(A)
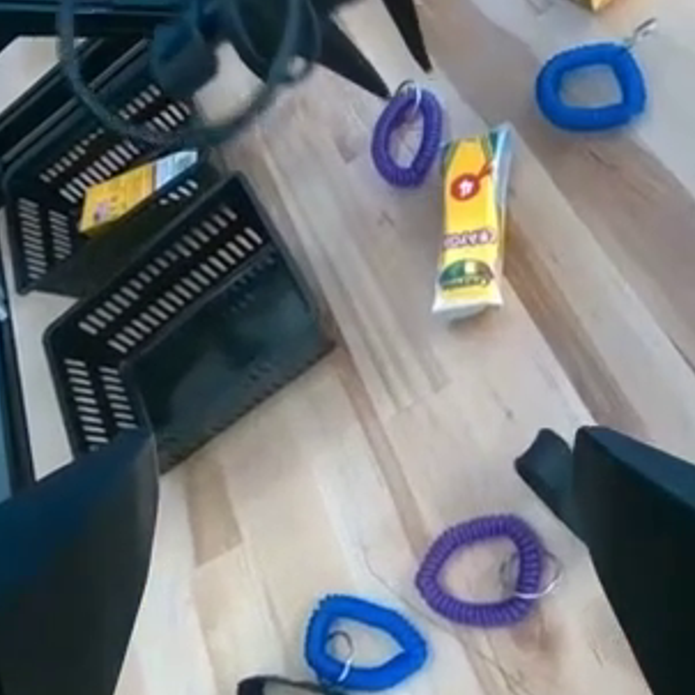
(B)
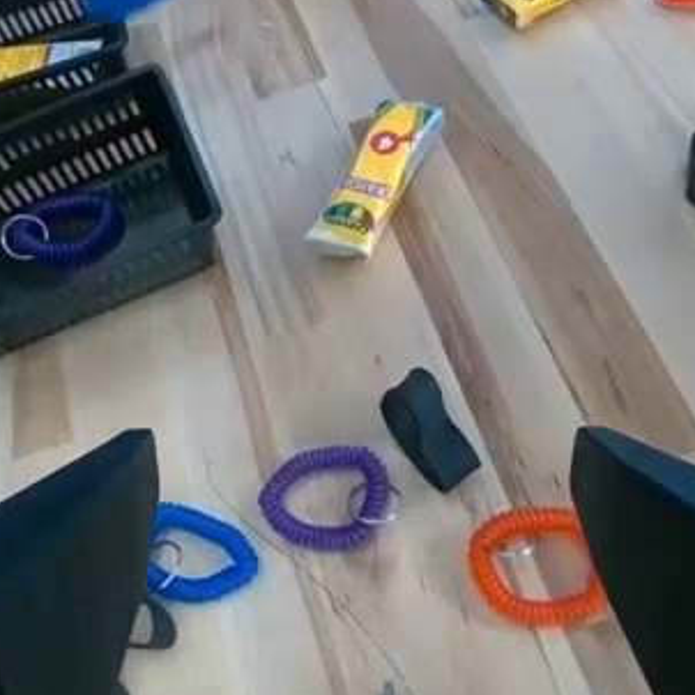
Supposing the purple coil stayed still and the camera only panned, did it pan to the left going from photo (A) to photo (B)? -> no
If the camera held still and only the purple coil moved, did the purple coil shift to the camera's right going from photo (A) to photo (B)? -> no
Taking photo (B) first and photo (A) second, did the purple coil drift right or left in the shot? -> right
